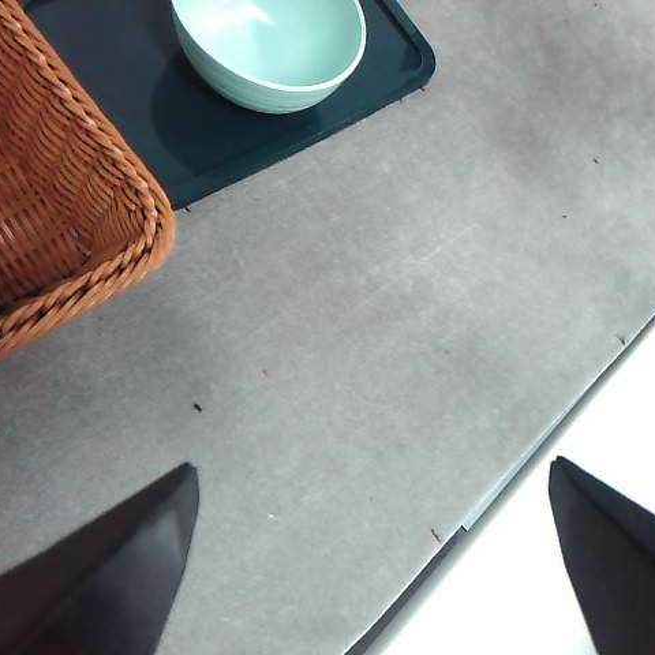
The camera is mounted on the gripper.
the basket at (52, 232) distance (gripper tips)	28.6 cm
